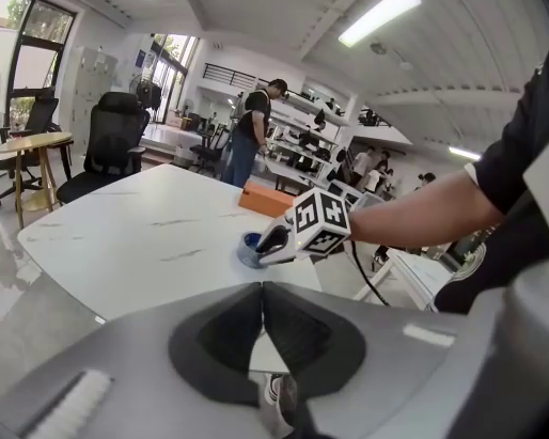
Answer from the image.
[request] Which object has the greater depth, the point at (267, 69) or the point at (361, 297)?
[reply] the point at (267, 69)
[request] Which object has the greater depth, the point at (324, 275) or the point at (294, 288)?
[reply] the point at (324, 275)
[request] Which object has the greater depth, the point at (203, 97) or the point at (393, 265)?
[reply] the point at (203, 97)
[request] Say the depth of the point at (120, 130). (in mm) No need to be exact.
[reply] approximately 782 mm
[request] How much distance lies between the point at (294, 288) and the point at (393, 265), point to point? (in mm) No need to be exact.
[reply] approximately 844 mm
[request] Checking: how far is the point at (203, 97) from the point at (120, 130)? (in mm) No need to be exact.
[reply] approximately 5945 mm
